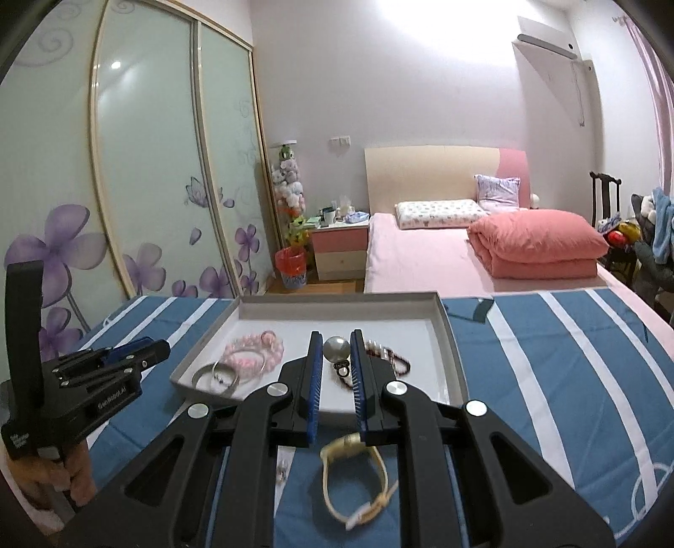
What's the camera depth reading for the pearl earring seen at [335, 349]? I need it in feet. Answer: 0.4 ft
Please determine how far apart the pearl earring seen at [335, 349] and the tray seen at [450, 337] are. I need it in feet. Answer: 0.7 ft
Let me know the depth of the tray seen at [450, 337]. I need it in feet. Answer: 0.9 ft
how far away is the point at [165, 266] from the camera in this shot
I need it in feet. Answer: 3.6 ft
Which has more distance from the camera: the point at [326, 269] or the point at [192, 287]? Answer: the point at [326, 269]
